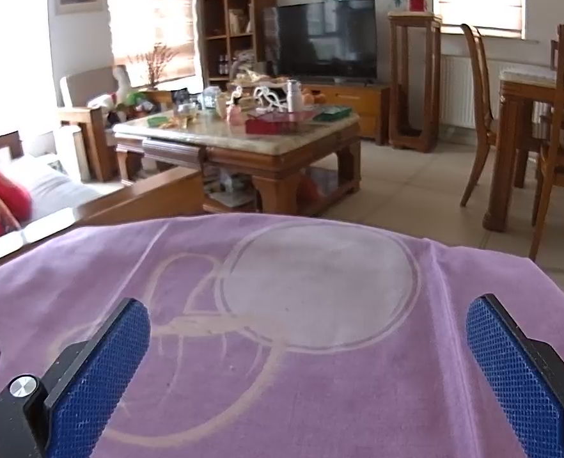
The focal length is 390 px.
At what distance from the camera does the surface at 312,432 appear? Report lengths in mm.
Approx. 185 millimeters
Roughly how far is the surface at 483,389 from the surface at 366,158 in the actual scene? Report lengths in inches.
Approx. 105.5 inches
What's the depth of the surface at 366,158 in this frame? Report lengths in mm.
Approx. 2752 millimeters
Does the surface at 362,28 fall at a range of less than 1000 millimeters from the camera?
No
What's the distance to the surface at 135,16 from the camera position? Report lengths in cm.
Approx. 305.4 centimeters
